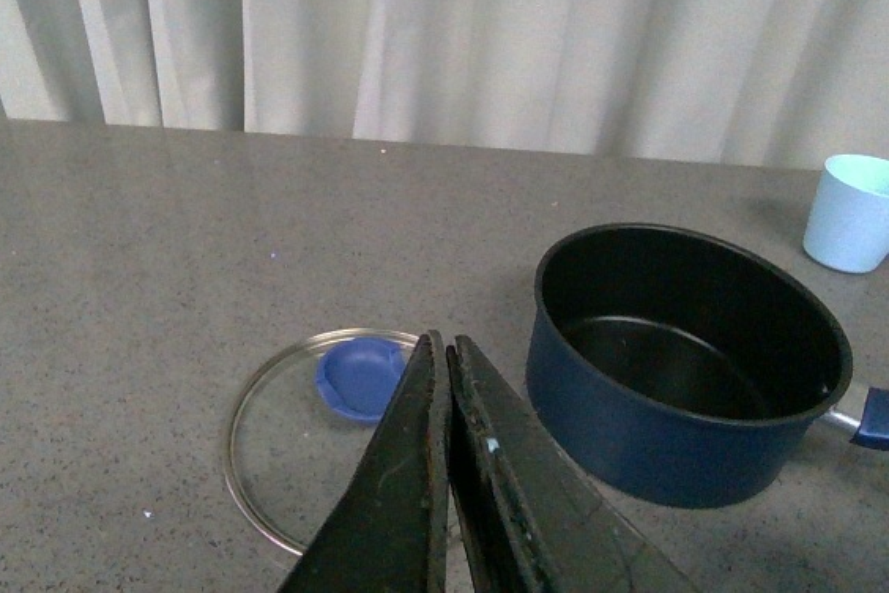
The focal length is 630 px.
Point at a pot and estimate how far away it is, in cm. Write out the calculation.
Location: (688, 363)
Edge pixels: (707, 235), (707, 507)
Apparent span = 507 − 235 = 272 px
Physical span ≈ 17.0 cm
Distance from the camera = focal length × physical span / apparent span = 630 × 17.0 / 272 = 39.4 cm
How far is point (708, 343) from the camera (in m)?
0.445
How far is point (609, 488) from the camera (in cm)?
35.4
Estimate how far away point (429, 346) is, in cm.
9.5
